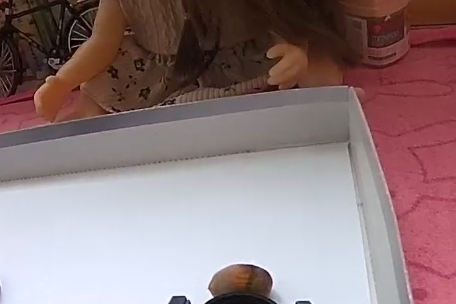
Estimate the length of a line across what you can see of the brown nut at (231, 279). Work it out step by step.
True size: about 2.4 cm
Endpoints: (210, 279), (272, 280)
Apparent size = sqrt((272 - 210)^2 + (280 - 279)^2) = 62 px
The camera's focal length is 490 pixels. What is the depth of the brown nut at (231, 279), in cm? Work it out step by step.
Distance = focal length * true size / apparent size = 490 * 2.4 / 62 = 19.0 cm
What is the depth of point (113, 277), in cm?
21.6
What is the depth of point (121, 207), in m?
0.254
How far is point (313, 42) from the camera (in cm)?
27.2
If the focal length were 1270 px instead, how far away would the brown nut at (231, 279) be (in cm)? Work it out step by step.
Distance = focal length * true size / apparent size = 1270 * 2.4 / 62 = 49.2 cm
